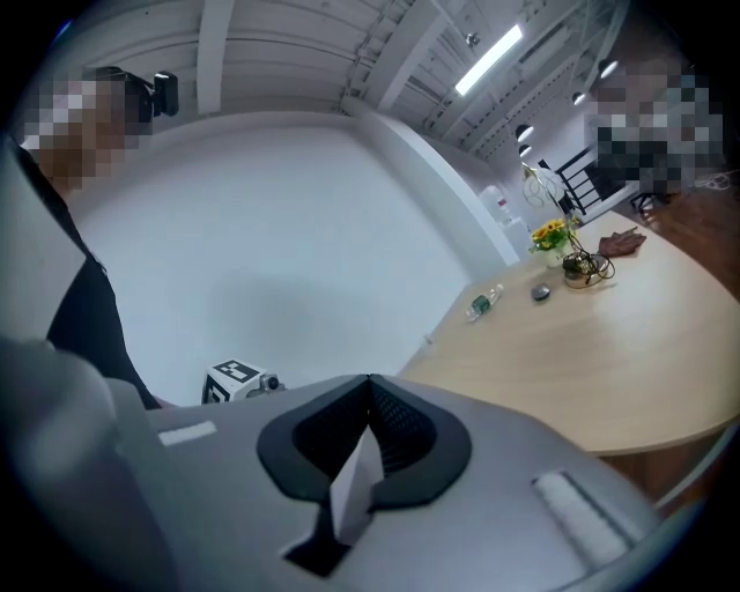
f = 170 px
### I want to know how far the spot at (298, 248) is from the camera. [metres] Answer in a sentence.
The camera sees the spot at (298, 248) at a depth of 0.726 metres.

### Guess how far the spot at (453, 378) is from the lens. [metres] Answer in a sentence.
The camera sees the spot at (453, 378) at a depth of 0.465 metres.

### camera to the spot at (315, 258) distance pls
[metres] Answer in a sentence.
In camera coordinates, the spot at (315, 258) has a depth of 0.745 metres.

